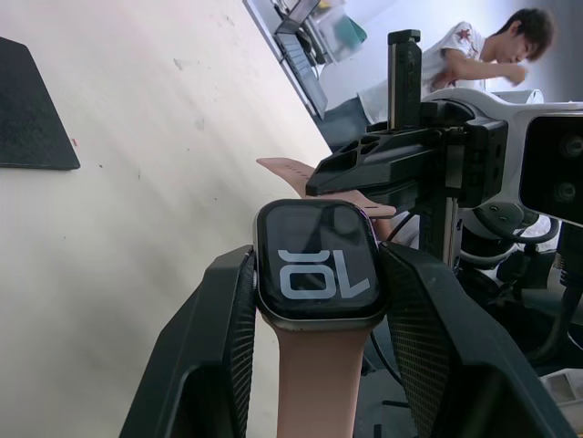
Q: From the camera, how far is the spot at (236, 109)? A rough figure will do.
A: Looks like 33 centimeters.
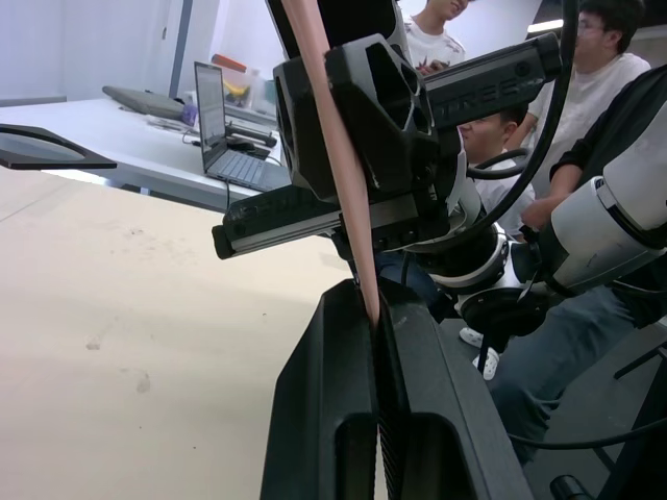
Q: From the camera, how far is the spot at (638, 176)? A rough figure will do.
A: Looks like 24 centimeters.
